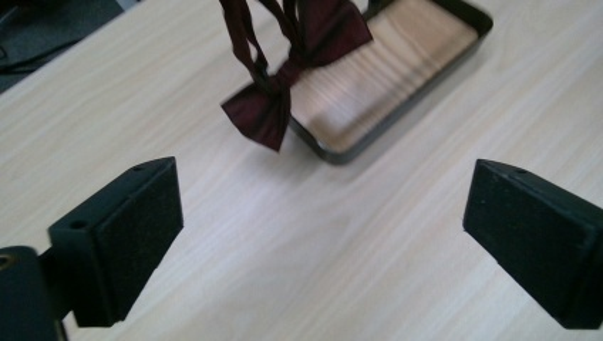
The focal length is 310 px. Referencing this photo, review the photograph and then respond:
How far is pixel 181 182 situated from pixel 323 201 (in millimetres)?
132

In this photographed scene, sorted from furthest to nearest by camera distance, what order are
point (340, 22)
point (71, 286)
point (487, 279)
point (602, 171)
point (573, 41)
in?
point (573, 41) > point (602, 171) > point (487, 279) > point (340, 22) > point (71, 286)

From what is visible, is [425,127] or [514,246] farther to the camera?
[425,127]

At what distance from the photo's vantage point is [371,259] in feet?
0.799

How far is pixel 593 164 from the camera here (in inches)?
9.95

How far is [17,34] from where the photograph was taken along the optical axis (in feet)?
4.348

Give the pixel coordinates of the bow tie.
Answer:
[285,78]

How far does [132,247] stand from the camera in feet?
0.235

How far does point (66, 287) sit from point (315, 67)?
0.199m

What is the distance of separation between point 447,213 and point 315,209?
0.108 m

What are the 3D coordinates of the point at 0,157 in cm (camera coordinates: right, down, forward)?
(-31.0, -1.4, 31.6)

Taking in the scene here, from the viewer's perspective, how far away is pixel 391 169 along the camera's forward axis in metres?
0.268

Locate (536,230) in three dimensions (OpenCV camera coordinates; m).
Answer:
(0.055, 0.014, 0.072)

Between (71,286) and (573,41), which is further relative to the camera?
(573,41)

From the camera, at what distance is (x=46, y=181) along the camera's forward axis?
300 mm

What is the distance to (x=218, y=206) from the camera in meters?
0.272

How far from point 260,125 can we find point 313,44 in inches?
2.72

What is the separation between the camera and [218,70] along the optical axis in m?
0.328
